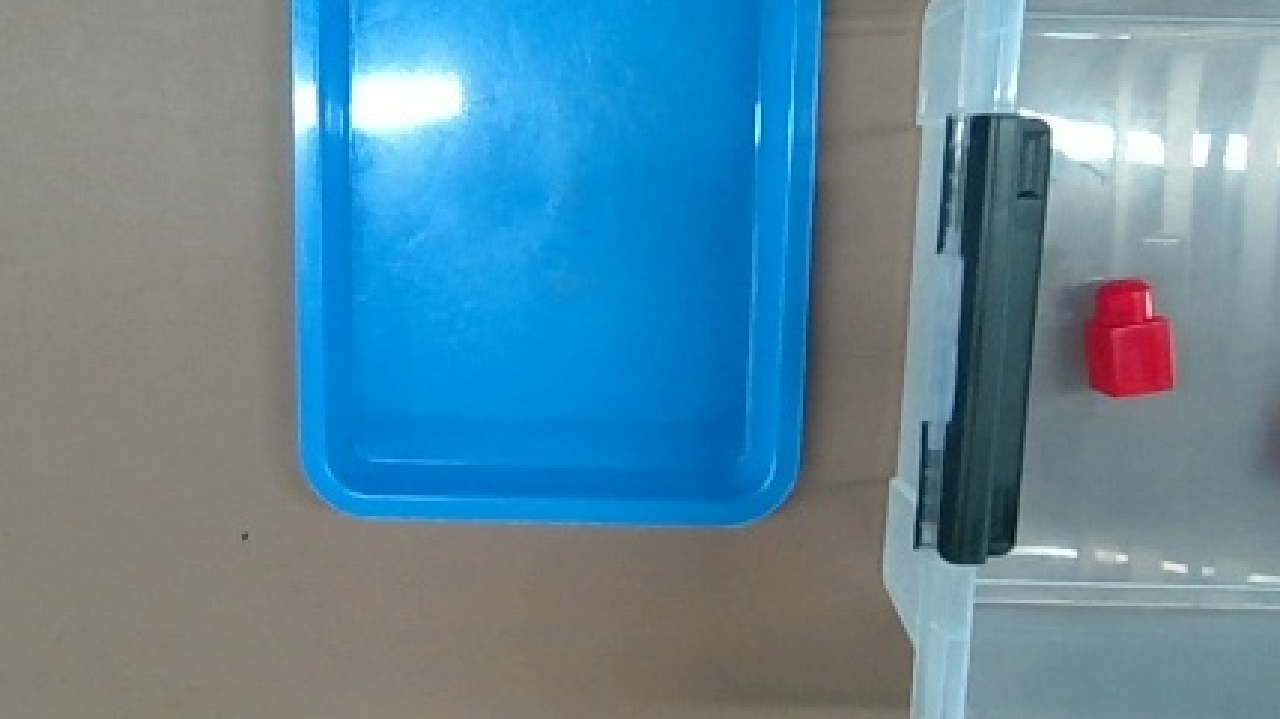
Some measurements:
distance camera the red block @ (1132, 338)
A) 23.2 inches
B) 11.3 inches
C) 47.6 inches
A
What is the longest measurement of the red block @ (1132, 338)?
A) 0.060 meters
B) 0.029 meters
A
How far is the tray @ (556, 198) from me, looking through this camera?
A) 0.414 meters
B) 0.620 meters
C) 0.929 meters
B
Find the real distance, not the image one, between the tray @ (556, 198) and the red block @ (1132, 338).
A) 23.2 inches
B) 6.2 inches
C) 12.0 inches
C
